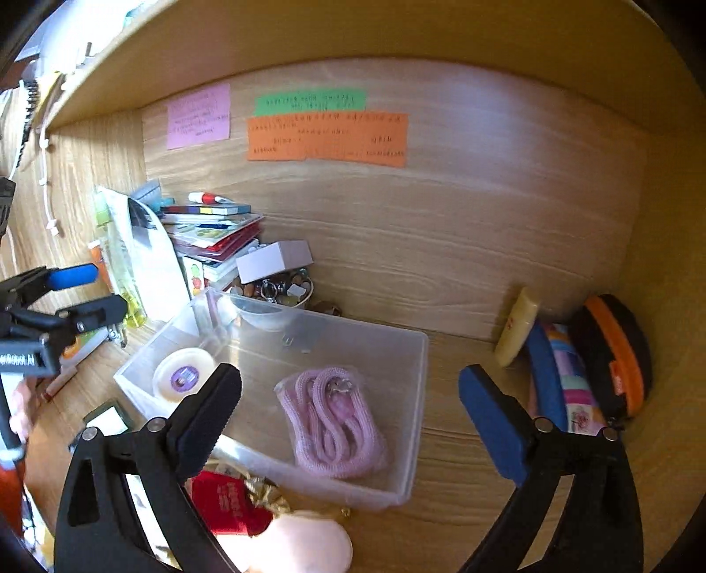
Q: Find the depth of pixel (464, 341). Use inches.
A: Approx. 13.8 inches.
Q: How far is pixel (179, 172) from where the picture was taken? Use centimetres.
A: Approx. 36.0 centimetres.
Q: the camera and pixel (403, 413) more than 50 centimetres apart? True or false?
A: False.
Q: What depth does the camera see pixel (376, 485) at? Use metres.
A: Approx. 0.189 metres.
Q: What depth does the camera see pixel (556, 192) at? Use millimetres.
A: Approx. 227 millimetres.
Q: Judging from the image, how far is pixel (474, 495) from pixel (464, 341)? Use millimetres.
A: Approx. 216 millimetres.
